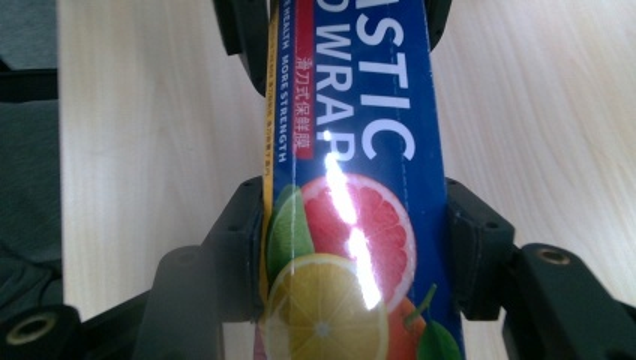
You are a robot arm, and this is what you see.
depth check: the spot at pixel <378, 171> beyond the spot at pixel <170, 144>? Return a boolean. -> false
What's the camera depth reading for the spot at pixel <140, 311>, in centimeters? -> Depth: 6.3 cm.
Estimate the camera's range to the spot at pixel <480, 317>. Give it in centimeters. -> Its depth is about 7.3 cm.
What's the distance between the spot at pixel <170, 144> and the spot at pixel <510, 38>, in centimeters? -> That's roughly 29.9 cm.
